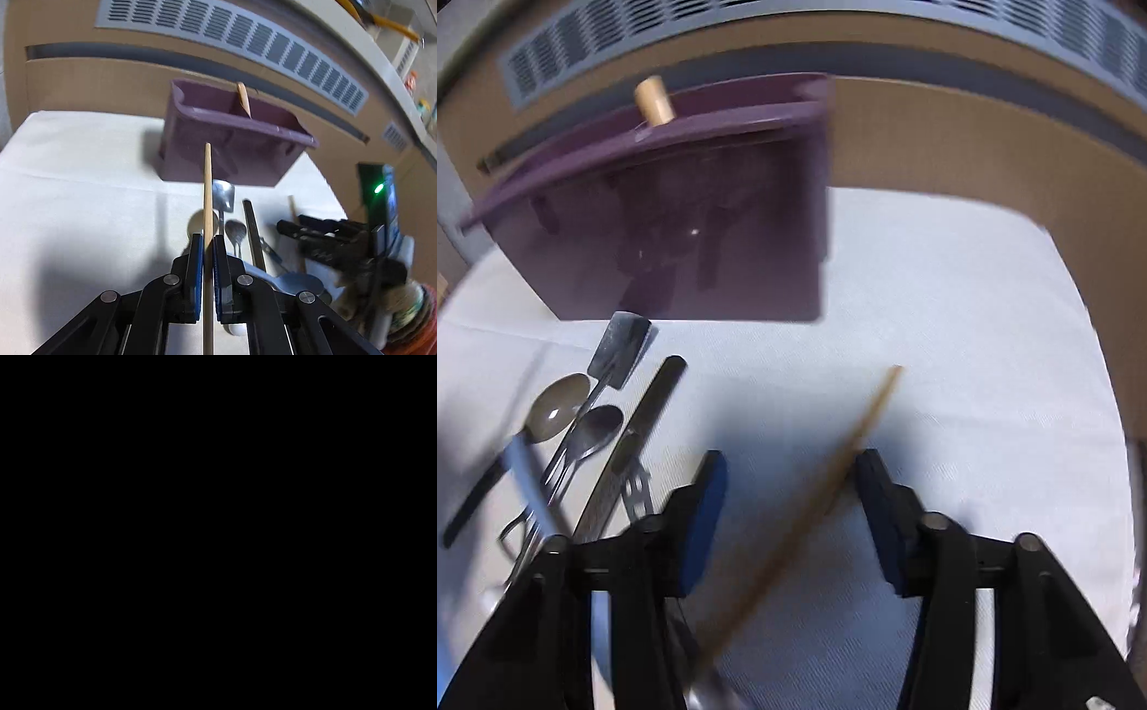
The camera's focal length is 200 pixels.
Which is at less depth: pixel (240, 277) or pixel (105, 69)?

Looks like pixel (240, 277).

What's the distance to the caddy at (231, 134) from the camera position in cm?

Depth: 20.8 centimeters.

Please give distance of the caddy at (231, 134) from pixel (319, 205). Give it in cm.

It comes to 23.2 centimeters.

What distance separates pixel (240, 277) from pixel (375, 172) in cm?

I get 14.3 centimeters.

Say how far pixel (143, 172) is from pixel (231, 35). Give it in cm.

Roughly 24.9 centimeters in a straight line.

